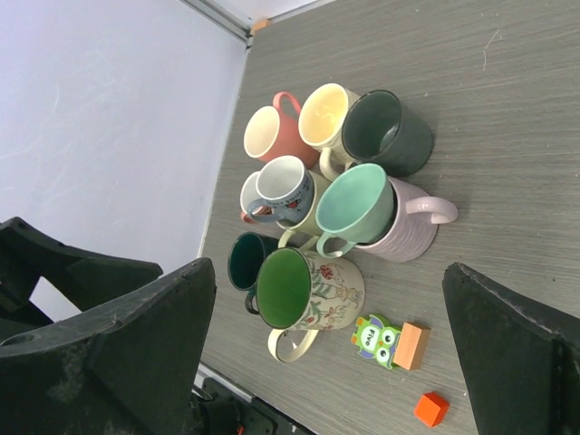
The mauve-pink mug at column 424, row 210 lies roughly 29 cm from the fingertips.
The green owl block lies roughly 37 cm from the fingertips.
